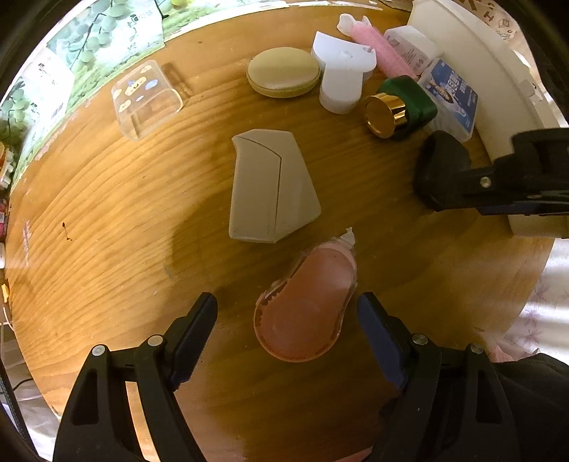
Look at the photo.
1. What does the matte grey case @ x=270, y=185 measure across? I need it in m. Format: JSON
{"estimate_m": 0.041}
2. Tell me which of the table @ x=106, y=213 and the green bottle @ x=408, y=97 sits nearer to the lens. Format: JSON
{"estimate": "green bottle"}
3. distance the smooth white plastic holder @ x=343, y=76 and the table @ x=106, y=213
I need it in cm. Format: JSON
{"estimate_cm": 20.0}
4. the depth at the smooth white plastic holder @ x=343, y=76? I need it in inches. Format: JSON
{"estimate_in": 4.7}
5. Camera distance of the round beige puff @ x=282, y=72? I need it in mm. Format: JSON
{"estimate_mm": 120}
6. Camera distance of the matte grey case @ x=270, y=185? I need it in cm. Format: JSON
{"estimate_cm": 10.4}
